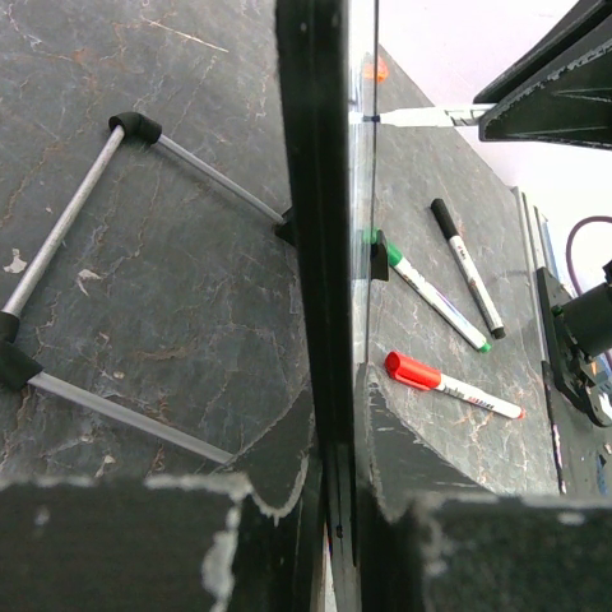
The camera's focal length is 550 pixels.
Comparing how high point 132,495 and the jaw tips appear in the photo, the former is lower.
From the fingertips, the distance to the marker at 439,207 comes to 38 centimetres.
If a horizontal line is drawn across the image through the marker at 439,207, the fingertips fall below it.
